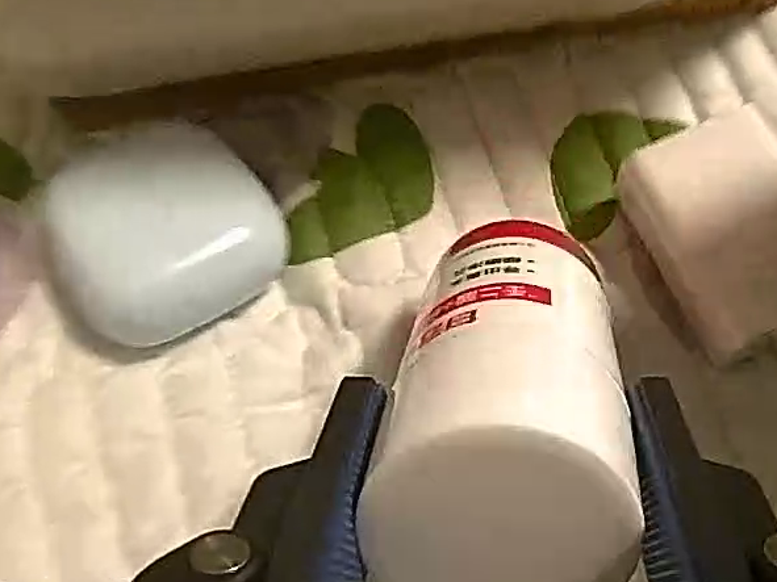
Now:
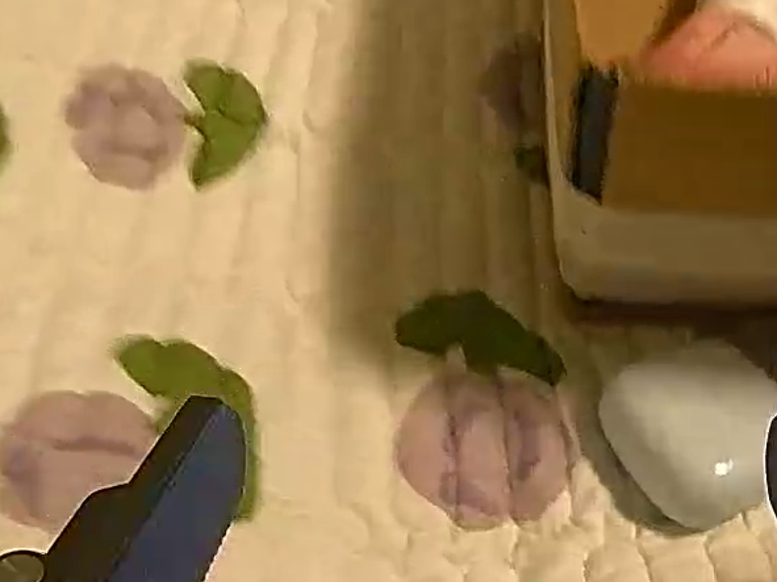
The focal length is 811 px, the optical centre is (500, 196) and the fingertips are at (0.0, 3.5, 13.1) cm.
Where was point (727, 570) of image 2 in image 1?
[178, 400]
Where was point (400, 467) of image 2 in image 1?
out of view
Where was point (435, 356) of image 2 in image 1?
out of view
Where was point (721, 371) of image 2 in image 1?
[162, 160]
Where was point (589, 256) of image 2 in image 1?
[6, 51]
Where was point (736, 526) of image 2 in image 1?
[203, 345]
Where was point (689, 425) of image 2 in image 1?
[114, 230]
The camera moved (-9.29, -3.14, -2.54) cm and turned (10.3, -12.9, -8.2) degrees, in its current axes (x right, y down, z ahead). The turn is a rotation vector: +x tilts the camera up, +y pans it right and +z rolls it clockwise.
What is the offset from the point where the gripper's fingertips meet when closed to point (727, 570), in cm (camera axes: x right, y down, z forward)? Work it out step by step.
Match in image 1: (178, 400)
Lens distortion: too large to triangulate
Depth ≈ 18.1 cm
Right of the camera ≈ 5.7 cm
Down from the camera ≈ 9.4 cm
Offset = (right, down, depth) − fingertips = (5.7, 9.4, 18.1) − (0.0, 3.5, 13.1) = (5.7, 5.9, 5.0) cm
Between the fingers? no
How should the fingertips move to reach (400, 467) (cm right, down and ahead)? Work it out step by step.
Match in image 1: out of view, so can't triangulate
Depth ≈ 19.0 cm
Right of the camera ≈ -2.5 cm
Down from the camera ≈ 6.7 cm
Offset = (right, down, depth) − fingertips = (-2.5, 6.7, 19.0) − (0.0, 3.5, 13.1) = (-2.5, 3.2, 5.9) cm
Between the fingers? no
